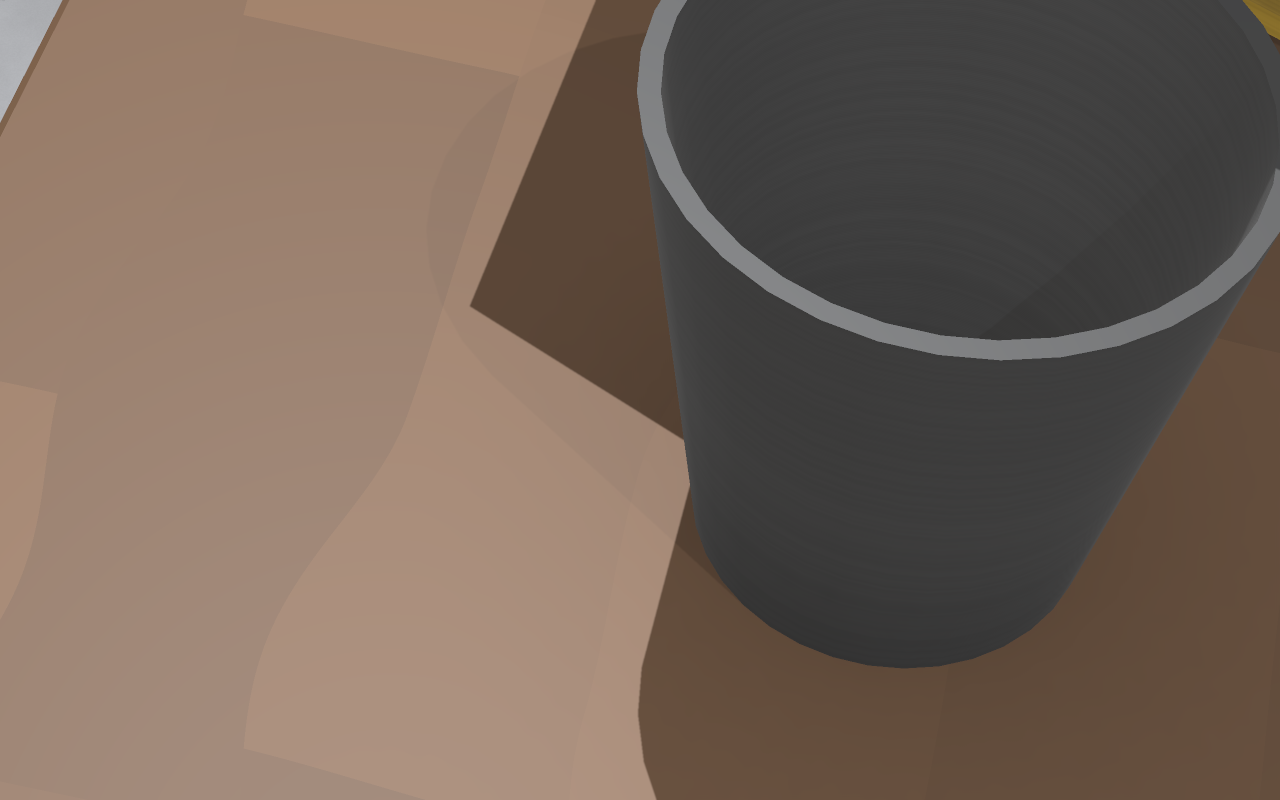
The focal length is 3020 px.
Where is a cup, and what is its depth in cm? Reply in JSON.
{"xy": [944, 231], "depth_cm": 44.4}
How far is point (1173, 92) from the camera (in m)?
0.406
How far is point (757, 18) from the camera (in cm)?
40.6
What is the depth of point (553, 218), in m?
0.478
